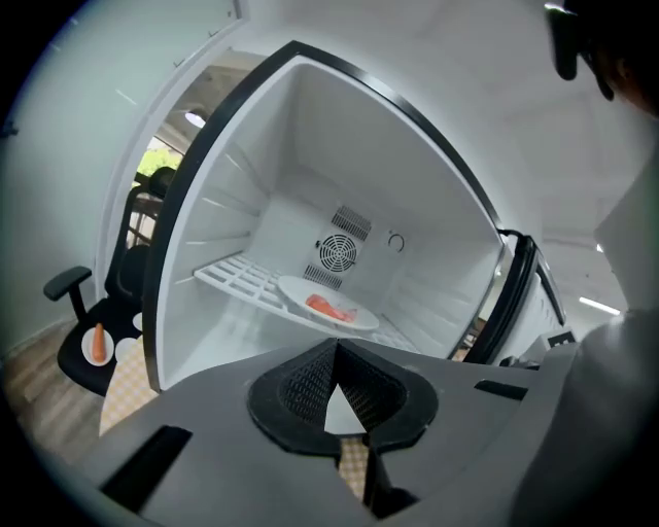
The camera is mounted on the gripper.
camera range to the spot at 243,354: 25 cm
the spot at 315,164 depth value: 27 cm
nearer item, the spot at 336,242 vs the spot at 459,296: the spot at 459,296
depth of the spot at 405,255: 37 cm
